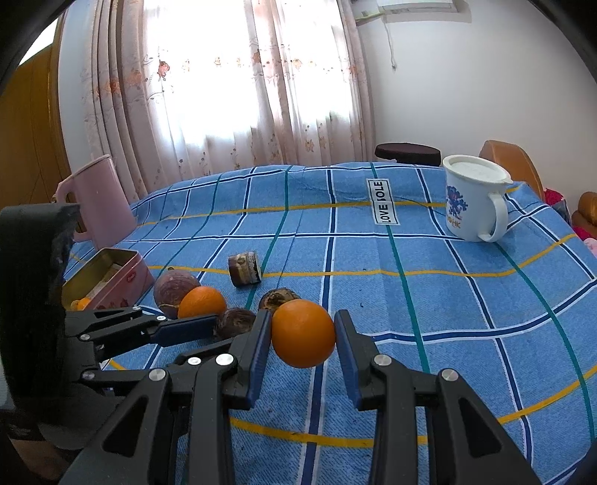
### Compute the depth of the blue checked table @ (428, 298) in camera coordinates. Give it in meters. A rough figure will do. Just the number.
0.18

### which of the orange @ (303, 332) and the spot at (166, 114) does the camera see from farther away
spot at (166, 114)

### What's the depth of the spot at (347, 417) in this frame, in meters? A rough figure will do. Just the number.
0.12

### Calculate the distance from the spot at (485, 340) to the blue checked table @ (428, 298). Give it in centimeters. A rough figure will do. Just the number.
7

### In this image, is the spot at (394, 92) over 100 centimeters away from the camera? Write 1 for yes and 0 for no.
1

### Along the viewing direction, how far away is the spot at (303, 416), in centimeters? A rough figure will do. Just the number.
12

